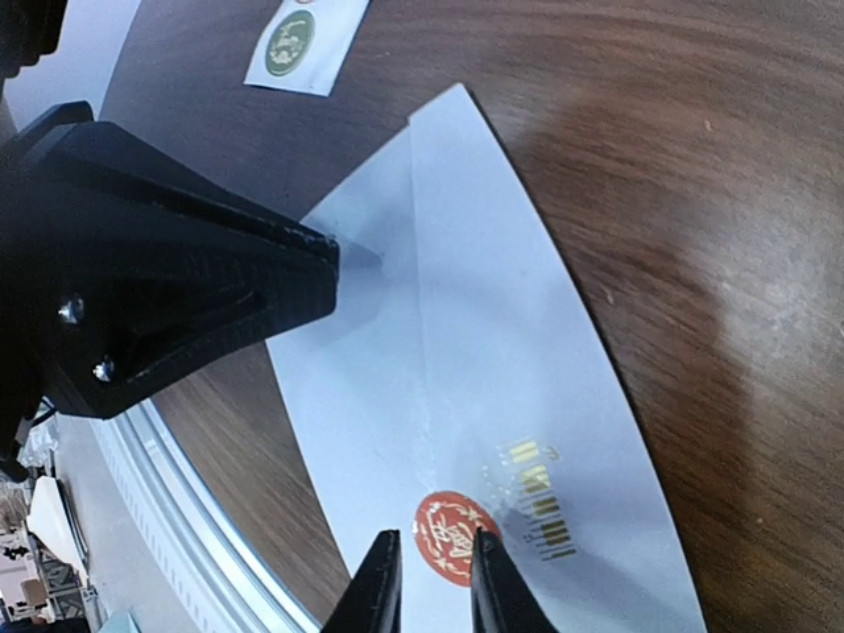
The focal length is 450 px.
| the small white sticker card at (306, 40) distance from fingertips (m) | 0.19 |
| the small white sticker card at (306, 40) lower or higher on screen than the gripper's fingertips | higher |
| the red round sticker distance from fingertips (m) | 0.03 |
